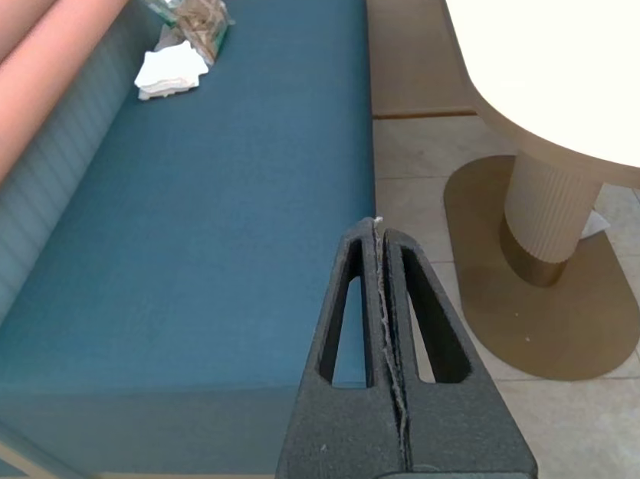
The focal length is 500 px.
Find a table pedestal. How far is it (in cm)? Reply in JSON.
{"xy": [548, 300], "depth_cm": 116.1}
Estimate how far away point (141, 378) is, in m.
0.595
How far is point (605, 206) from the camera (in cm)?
134.6
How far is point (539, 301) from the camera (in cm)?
116.3
